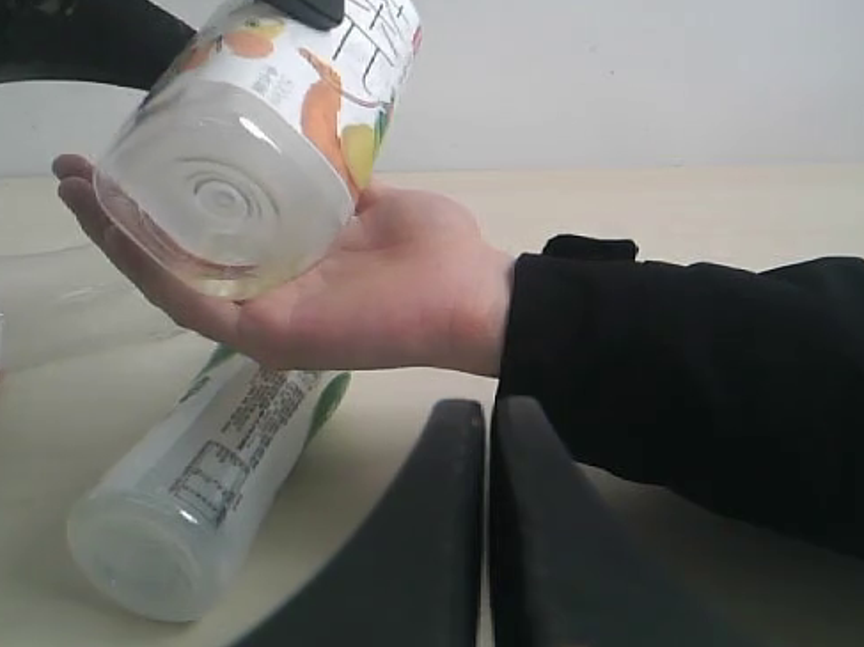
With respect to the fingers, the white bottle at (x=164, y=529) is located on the left.
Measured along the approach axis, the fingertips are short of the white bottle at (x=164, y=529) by 5.8in.
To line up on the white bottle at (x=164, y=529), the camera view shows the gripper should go down.
